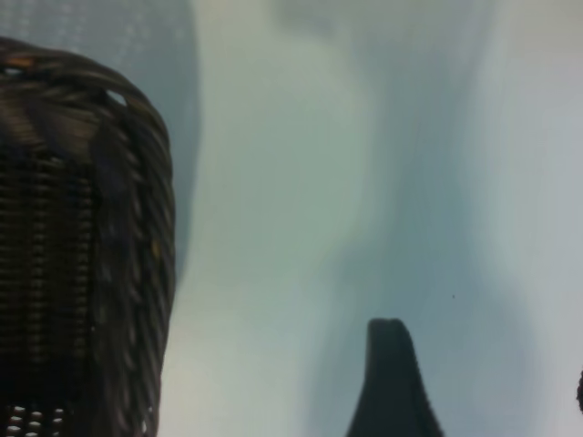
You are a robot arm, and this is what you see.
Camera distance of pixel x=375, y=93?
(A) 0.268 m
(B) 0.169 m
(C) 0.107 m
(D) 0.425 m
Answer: (A)
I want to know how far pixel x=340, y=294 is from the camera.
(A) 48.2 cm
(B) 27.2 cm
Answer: (B)
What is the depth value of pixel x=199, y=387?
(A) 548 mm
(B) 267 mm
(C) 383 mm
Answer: (B)
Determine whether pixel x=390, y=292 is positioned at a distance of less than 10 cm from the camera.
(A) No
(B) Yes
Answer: (A)
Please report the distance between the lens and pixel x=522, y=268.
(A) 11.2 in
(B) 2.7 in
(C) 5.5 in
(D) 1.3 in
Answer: (A)
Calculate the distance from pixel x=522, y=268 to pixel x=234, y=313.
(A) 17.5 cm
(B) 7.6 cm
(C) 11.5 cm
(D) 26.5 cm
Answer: (A)
